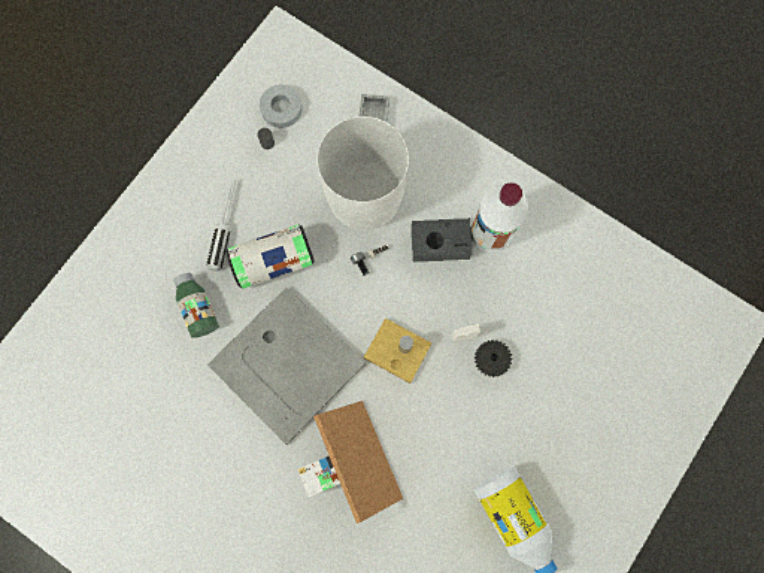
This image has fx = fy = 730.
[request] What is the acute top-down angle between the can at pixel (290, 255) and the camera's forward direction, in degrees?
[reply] 69
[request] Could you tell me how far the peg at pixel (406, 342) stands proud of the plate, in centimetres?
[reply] 4.9
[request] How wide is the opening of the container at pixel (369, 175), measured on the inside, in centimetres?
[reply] 12.7
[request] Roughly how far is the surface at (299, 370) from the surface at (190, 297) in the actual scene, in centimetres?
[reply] 19.7
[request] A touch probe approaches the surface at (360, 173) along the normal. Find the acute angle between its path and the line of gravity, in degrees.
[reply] 0
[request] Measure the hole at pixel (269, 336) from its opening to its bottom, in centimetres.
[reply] 1.0
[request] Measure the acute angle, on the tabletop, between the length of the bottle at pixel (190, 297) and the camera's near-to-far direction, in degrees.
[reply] 26
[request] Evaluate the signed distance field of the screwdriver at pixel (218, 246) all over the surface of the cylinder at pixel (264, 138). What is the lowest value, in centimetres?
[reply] 7.2
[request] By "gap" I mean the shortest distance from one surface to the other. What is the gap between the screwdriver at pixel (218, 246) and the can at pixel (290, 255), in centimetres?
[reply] 1.1
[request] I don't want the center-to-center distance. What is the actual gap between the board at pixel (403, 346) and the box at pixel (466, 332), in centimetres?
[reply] 3.4
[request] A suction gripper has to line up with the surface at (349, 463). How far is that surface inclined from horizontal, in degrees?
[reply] 52
